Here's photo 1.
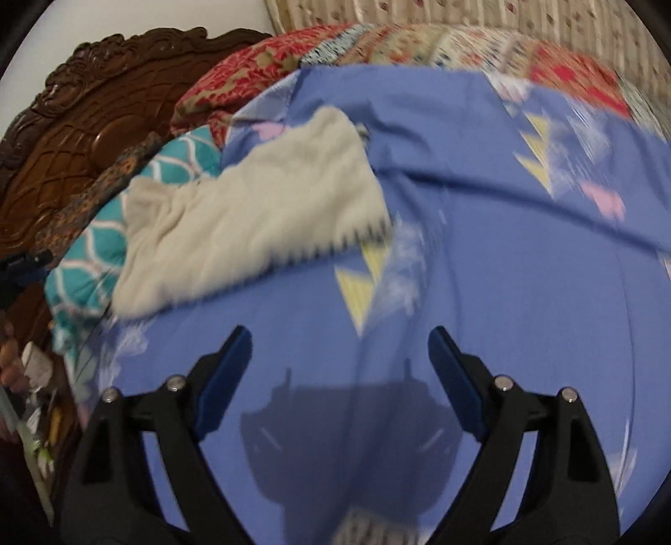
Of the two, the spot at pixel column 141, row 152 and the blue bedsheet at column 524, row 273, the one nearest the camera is the blue bedsheet at column 524, row 273.
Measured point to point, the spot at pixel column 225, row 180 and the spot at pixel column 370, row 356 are 36.3 centimeters apart.
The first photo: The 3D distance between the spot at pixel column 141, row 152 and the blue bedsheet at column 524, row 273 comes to 64.4 centimeters.
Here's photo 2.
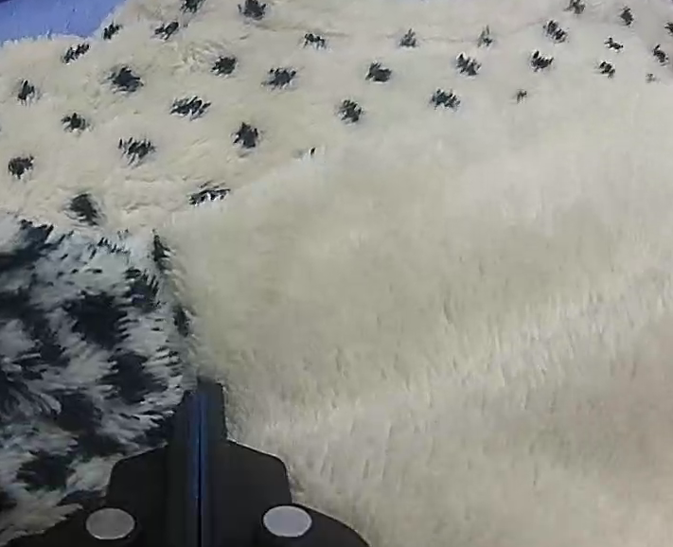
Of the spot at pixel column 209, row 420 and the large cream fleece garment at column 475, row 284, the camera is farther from the large cream fleece garment at column 475, row 284.
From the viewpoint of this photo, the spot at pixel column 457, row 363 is 11.9 centimeters away.
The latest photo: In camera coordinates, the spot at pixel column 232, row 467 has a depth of 9.3 centimeters.
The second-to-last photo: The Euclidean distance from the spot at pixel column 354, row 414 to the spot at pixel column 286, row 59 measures 65.7 centimeters.
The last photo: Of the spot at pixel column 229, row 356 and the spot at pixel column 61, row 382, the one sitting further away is the spot at pixel column 229, row 356.
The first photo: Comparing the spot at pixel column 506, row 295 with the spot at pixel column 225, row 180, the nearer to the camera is the spot at pixel column 506, row 295.
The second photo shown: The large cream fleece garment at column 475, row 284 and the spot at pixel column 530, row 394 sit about 2.6 centimeters from each other.
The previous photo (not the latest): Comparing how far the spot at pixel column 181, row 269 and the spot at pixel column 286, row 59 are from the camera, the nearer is the spot at pixel column 181, row 269.
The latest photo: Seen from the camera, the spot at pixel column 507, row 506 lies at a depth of 10.7 centimeters.
